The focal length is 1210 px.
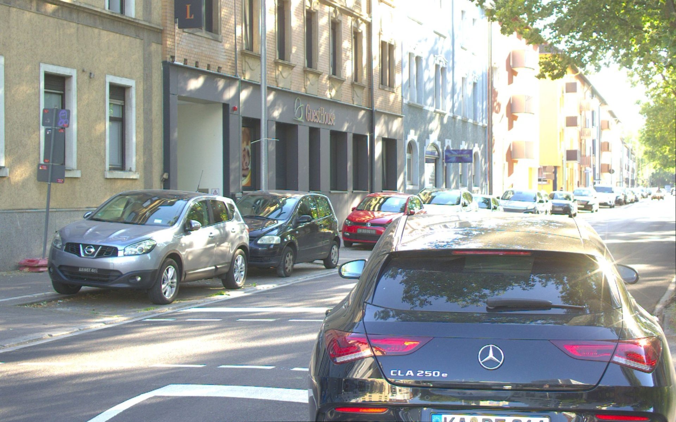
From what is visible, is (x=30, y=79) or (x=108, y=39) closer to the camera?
(x=30, y=79)

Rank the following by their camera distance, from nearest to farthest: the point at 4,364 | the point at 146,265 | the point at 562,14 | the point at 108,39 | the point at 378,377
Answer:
the point at 378,377 → the point at 4,364 → the point at 146,265 → the point at 108,39 → the point at 562,14

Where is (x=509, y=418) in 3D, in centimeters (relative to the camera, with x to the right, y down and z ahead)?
(74, 90, 514)

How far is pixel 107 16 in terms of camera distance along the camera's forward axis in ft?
80.5

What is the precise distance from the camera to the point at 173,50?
27410 mm

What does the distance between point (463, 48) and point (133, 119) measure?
1303 inches

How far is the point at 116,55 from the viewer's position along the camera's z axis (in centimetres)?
2496

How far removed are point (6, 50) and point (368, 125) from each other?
2167cm

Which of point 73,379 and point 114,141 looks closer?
point 73,379

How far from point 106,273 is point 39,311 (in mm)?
1363

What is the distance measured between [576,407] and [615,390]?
183 mm

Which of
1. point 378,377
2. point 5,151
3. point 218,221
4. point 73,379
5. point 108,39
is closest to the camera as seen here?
point 378,377

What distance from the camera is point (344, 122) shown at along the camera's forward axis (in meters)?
39.2

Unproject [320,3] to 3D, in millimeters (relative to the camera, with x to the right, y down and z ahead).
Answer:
(-469, -6221, 37178)

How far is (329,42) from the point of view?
3795cm

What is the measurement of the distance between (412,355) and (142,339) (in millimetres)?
8601

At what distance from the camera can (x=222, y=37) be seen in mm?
29824

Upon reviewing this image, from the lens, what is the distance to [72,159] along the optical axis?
21959mm

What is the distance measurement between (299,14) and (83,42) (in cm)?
1263

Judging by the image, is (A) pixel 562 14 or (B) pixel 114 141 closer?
(B) pixel 114 141

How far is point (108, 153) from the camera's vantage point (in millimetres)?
24604

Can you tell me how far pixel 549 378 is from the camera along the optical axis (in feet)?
16.6

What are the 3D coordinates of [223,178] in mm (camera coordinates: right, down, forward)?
(-2883, -716, 30829)
